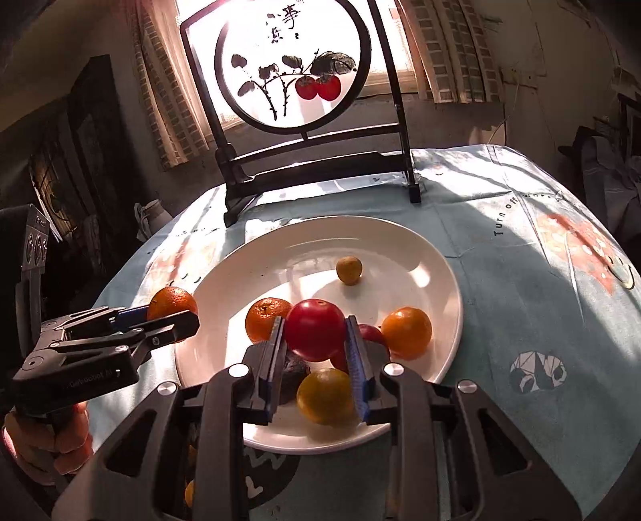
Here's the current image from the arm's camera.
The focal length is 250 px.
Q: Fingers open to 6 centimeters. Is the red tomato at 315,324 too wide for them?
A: No
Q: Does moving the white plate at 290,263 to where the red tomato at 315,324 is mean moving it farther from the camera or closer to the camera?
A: Closer
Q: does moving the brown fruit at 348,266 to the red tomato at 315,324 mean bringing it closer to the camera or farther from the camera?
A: Closer
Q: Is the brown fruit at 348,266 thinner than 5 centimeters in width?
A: Yes
